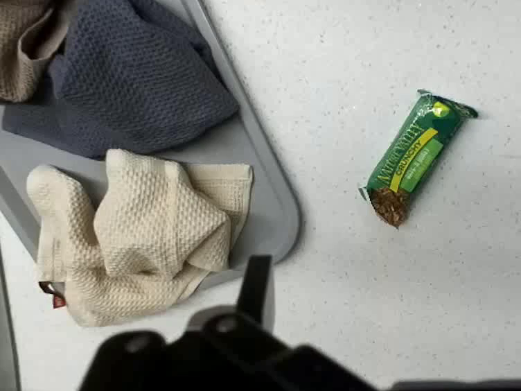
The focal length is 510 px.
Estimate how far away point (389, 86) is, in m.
0.453
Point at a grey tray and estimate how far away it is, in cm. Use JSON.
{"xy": [3, 154], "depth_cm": 53.4}
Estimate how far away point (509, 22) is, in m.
0.421
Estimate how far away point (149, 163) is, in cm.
47.1
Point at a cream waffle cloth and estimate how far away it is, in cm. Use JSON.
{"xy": [133, 253], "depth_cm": 46.4}
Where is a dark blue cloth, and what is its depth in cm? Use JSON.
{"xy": [133, 95], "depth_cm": 42.7}
